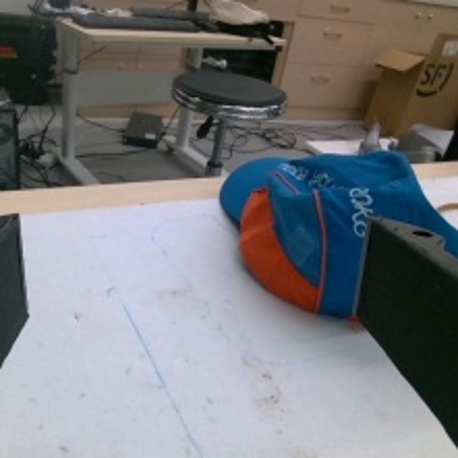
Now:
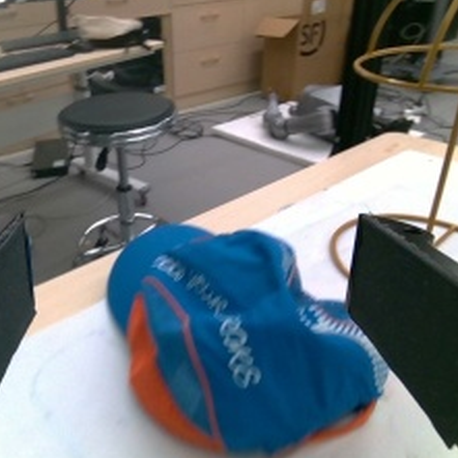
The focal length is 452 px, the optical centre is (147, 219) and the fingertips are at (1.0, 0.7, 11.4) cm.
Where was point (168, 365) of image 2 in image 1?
[287, 225]
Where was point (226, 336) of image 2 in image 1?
[354, 198]
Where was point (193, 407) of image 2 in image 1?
[305, 257]
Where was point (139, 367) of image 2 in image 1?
[251, 234]
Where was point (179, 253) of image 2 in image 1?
[304, 161]
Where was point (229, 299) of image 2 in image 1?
[352, 186]
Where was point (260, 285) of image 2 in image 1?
[384, 179]
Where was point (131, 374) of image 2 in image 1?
[239, 243]
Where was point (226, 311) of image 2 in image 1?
[352, 187]
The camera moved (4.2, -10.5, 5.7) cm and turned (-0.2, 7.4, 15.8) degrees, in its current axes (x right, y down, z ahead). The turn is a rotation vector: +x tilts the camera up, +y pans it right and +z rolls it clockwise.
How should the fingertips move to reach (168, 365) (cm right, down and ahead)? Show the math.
Same point in image 1: (287, 225)
Lens distortion: small
Without the rotation = (287, 225) rotated by (0.2, -7.4, -15.8) degrees = (222, 194)
Disparity in y = 194 - 365 = -171 px
Pixels from centre = 194 - 219 = -25 px
Depth = (focal length * move down - pixels from centre * move ahead) / disparity = (452 * (-10.5) - (-25) * 5.7) / (-171) = (-4746 - (-142.5)) / (-171) = -4603.5 / (-171) = 26.9 cm
Right of the camera = (x - centre x) * depth / focal length = (168 - 147) * 26.9 / 452 = 1.2 cm
Down from the camera = (y - centre y) * depth / focal length = (365 - 219) * 26.9 / 452 = 8.7 cm
From the fingertips = (right, down, depth) - fingertips = (1.2, 8.7, 26.9) - (1.0, 0.7, 11.4) = (0.2, 8.0, 15.5) cm
Is that point where the fingertips would close? no
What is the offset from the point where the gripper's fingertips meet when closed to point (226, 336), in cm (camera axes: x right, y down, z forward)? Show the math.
Same point in image 1: (354, 198)
Lens distortion: small
Without the rotation = (354, 198) rotated by (0.2, -7.4, -15.8) degrees = (275, 152)
Disparity in y = 152 - 336 = -184 px
Pixels from centre = 152 - 219 = -67 px
Depth = (focal length * move down - pixels from centre * move ahead) / disparity = (452 * (-10.5) - (-67) * 5.7) / (-184) = (-4746 - (-381.9)) / (-184) = -4364.1 / (-184) = 23.7 cm
Right of the camera = (x - centre x) * depth / focal length = (226 - 147) * 23.7 / 452 = 4.1 cm
Down from the camera = (y - centre y) * depth / focal length = (336 - 219) * 23.7 / 452 = 6.1 cm
From the fingertips = (right, down, depth) - fingertips = (4.1, 6.1, 23.7) - (1.0, 0.7, 11.4) = (3.1, 5.4, 12.3) cm
Is that point where the fingertips would close? no
